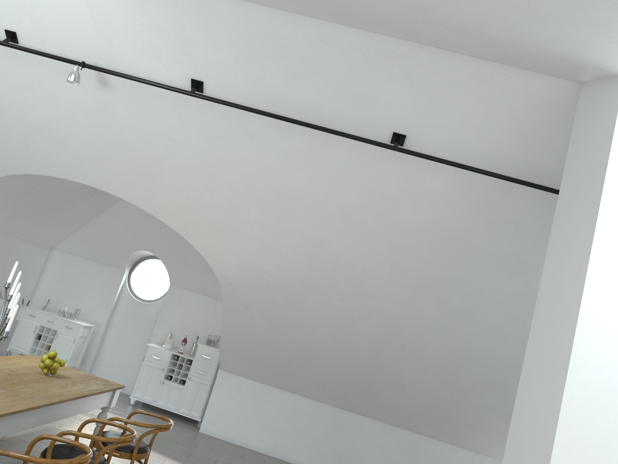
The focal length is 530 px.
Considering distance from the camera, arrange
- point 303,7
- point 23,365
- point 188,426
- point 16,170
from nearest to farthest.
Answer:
point 303,7, point 23,365, point 16,170, point 188,426

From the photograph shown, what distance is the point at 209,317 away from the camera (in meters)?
8.80

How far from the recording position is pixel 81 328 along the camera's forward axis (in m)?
8.22

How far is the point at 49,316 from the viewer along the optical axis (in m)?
8.26

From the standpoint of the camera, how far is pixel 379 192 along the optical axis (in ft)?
16.8

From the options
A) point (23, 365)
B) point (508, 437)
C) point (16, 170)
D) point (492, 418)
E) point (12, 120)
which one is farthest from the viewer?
point (492, 418)

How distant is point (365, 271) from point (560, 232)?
256 centimetres

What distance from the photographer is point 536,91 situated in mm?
4130

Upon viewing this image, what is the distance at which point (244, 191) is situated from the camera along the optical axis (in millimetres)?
5575

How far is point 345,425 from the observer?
7.66 m

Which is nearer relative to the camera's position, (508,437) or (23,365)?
(508,437)

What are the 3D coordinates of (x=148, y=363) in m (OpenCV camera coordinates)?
(-2.45, 2.25, 8.17)

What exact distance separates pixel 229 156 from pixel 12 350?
5396mm

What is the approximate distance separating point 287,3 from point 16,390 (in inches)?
135

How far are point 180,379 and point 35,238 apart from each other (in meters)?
3.22

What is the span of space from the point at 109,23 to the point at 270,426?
5.71m

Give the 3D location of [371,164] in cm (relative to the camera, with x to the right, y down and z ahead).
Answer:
(58, -47, 495)

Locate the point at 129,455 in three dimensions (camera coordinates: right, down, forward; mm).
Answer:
(-1478, 1973, 4404)

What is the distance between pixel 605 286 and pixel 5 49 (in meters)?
5.51

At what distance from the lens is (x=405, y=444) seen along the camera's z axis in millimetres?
7572

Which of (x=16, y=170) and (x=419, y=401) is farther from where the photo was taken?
(x=419, y=401)

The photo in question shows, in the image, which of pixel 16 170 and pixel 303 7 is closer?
pixel 303 7

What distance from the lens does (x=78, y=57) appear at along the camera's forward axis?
16.6 ft
